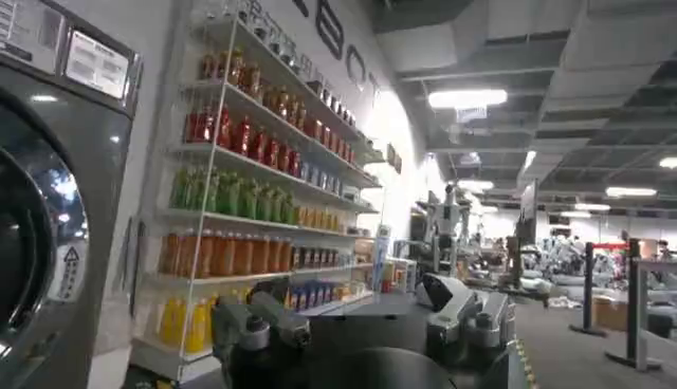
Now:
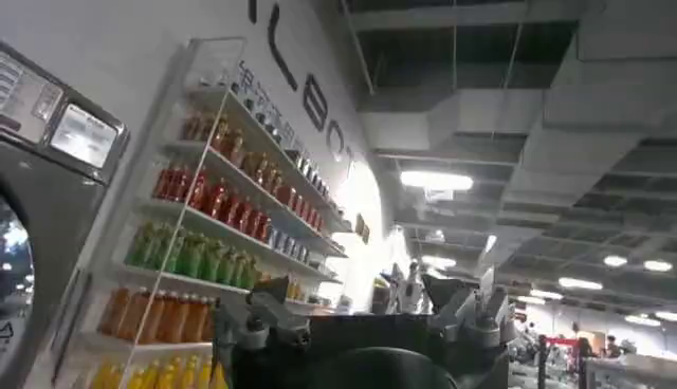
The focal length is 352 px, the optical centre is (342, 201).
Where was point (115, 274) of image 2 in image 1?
[163, 219]
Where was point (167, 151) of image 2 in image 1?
[188, 94]
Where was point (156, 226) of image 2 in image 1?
[190, 170]
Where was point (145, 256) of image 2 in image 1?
[186, 199]
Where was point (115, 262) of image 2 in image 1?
[161, 208]
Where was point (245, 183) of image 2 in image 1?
[270, 119]
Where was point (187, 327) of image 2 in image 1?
[236, 261]
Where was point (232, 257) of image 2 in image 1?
[268, 194]
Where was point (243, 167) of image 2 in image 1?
[265, 103]
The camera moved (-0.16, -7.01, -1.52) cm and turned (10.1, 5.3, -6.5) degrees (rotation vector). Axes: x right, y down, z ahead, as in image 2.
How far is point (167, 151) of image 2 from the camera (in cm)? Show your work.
In image 1: (188, 94)
Lens distortion: small
With the camera's turn undone = (188, 94) rotated by (-10.1, -5.3, 6.5) degrees = (165, 137)
Parallax in y = 137 - 151 = -14 px
Pixels from centre = 137 - 201 = -64 px
Depth = (focal length * move down - pixels from centre * move ahead) / parallax = (352 * (-7.01) - (-64) * (-1.52)) / (-14) = (-2467.52 - 97.28) / (-14) = -2564.8 / (-14) = 183.2 cm
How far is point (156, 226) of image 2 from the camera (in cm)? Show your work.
In image 1: (190, 170)
Lens distortion: small
With the camera's turn undone = (190, 170) rotated by (-10.1, -5.3, 6.5) degrees = (152, 212)
Parallax in y = 212 - 226 = -14 px
Pixels from centre = 212 - 201 = 11 px
Depth = (focal length * move down - pixels from centre * move ahead) / parallax = (352 * (-7.01) - 11 * (-1.52)) / (-14) = (-2467.52 - (-16.72)) / (-14) = -2450.8 / (-14) = 175.1 cm
